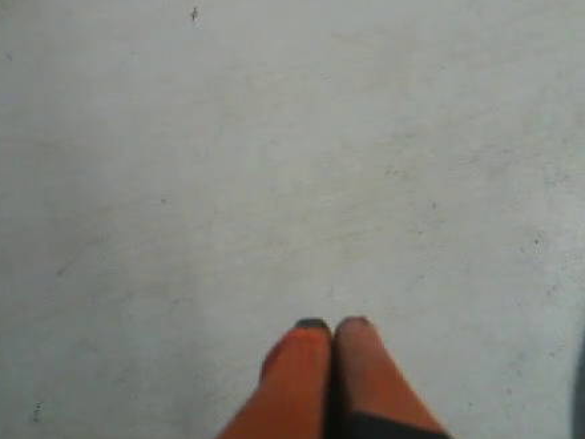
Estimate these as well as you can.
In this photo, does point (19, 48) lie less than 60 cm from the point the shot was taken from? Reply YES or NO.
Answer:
YES
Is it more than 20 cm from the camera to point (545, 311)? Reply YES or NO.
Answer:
YES
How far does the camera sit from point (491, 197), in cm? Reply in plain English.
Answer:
Its depth is about 28.7 cm.
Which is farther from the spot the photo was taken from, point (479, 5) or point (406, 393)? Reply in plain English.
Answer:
Point (479, 5) is deeper.
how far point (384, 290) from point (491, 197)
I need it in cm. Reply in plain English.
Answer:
Roughly 6.3 cm.
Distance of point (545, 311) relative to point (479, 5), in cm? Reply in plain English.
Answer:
That's roughly 14.3 cm.
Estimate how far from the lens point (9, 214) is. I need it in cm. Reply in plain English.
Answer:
I'd estimate 30.7 cm.
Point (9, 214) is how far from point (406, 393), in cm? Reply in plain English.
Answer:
approx 26.2 cm
